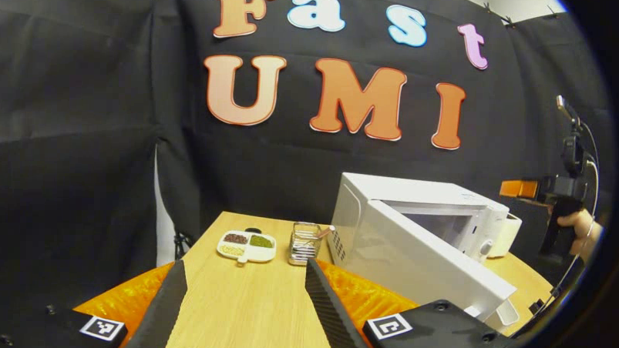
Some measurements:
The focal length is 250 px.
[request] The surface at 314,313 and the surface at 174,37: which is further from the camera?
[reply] surface at 174,37
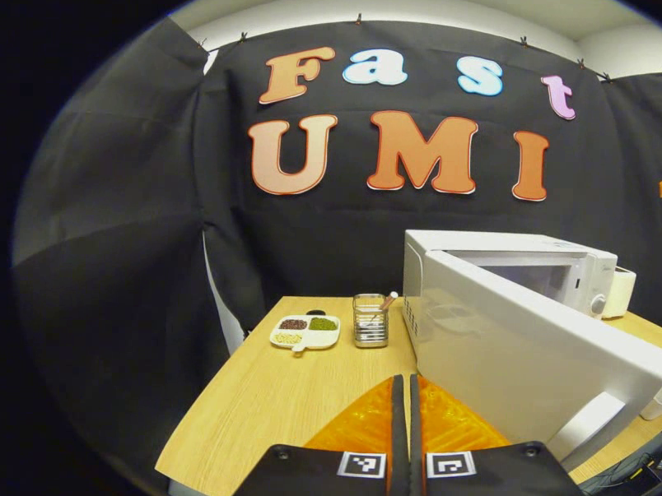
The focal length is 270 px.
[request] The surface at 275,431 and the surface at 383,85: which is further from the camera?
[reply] surface at 383,85
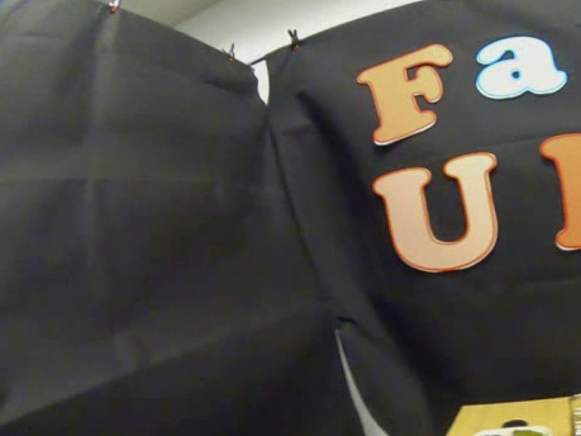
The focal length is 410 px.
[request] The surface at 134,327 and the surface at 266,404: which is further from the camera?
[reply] surface at 266,404
